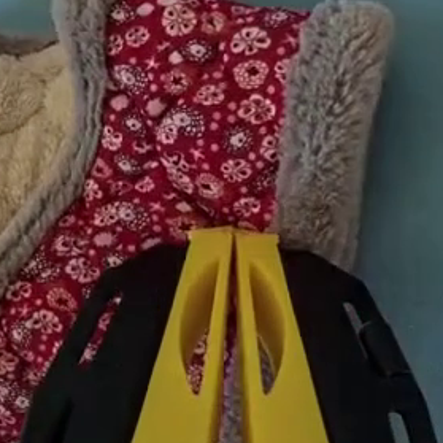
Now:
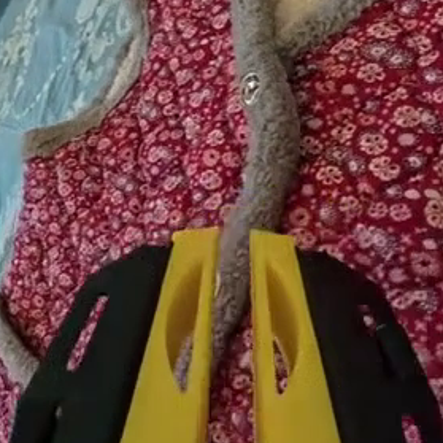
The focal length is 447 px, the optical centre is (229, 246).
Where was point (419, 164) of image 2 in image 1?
out of view
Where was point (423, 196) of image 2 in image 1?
out of view
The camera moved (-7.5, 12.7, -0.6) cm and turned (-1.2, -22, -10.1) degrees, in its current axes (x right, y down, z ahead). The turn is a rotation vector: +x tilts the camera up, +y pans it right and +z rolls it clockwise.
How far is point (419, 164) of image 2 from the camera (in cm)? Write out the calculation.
Same point in image 1: out of view, so can't triangulate
Estimated depth ≈ 17.4 cm
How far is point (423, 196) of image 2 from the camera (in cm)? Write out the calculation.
Same point in image 1: out of view, so can't triangulate
Estimated depth ≈ 16.9 cm
